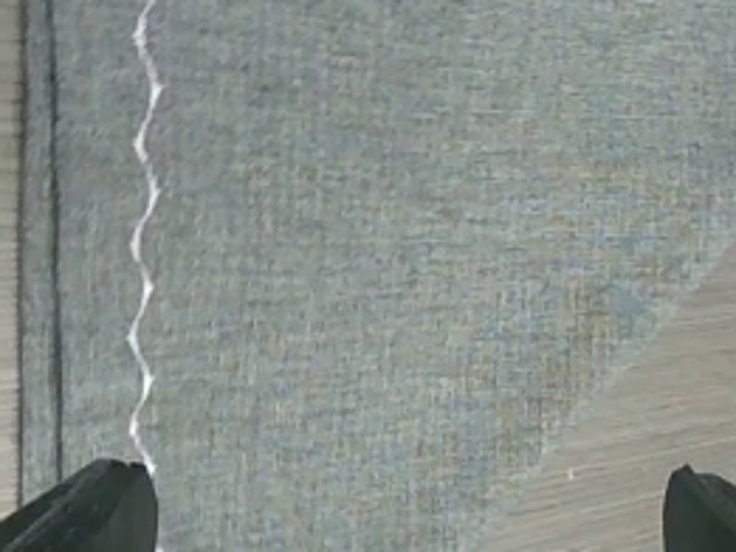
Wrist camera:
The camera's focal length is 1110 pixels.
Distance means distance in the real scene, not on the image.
A straight line from pixel (514, 192) to pixel (689, 40) would be 3.0 inches long.
From the lens, pixel (421, 4) is about 11.2 inches away.
The distance from the camera to pixel (43, 111) comes out to 9.6 inches.
Between pixel (689, 40) and pixel (331, 26), the one more in the foreground is pixel (331, 26).
Relative to the camera, pixel (198, 43) sits at a depth of 10.2 inches.
